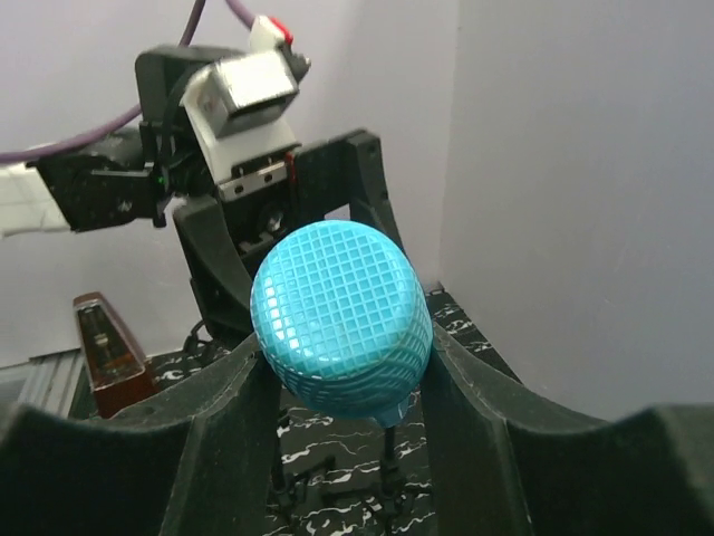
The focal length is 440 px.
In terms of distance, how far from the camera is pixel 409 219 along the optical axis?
0.902 m

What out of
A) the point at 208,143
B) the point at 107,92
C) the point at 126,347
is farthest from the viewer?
the point at 126,347

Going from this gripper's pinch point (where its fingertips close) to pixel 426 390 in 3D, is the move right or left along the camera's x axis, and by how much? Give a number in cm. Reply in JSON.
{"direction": "right", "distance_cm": 2.2}

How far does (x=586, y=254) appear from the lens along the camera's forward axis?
569 millimetres

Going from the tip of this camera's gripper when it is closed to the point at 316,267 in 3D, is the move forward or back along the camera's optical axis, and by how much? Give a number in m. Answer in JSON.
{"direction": "back", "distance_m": 0.044}

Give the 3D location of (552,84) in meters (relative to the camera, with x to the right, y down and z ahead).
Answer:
(0.256, -0.247, 0.569)

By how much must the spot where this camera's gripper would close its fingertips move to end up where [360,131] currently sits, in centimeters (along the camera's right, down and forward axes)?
(0.4, -11.3, 14.0)

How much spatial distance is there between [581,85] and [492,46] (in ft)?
0.637

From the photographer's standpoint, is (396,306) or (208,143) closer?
(396,306)

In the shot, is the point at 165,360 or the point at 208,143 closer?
the point at 208,143

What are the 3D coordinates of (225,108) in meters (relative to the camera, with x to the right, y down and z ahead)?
(-0.064, -0.080, 0.213)

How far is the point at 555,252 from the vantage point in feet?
2.049

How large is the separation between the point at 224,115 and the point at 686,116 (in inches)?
17.34

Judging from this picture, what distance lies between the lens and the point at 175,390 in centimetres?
8.7

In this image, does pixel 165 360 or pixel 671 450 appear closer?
pixel 671 450

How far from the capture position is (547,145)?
1.969 ft

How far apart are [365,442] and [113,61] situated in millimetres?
658

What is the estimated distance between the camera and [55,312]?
77.3 centimetres

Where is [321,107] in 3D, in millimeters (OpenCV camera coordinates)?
(-60, -275, 730)

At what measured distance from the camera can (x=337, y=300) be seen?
0.332ft

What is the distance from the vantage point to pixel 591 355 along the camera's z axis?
592 millimetres

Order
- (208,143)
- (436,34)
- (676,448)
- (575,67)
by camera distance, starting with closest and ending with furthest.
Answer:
1. (676,448)
2. (208,143)
3. (575,67)
4. (436,34)

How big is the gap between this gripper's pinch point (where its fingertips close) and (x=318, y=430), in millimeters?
577

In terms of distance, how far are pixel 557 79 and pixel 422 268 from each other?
49.7 cm

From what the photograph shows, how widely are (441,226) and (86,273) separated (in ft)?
2.237

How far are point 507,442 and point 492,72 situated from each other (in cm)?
72.5

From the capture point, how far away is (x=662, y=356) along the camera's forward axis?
19.27 inches
